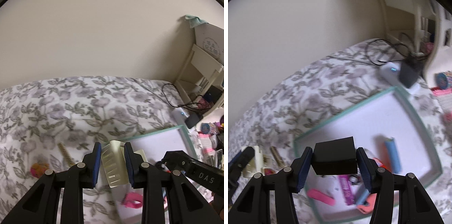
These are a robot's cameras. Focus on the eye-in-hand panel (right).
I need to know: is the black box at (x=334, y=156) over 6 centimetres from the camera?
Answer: Yes
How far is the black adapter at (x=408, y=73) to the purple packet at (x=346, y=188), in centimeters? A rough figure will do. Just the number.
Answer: 27
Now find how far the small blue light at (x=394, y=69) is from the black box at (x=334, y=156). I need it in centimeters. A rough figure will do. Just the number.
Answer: 26
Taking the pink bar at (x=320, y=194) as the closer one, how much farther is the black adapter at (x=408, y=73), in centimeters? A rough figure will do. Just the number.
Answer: 3
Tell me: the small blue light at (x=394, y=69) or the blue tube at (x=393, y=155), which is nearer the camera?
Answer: blue tube
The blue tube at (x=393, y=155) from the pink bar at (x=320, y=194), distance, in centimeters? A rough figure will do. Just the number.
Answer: 15
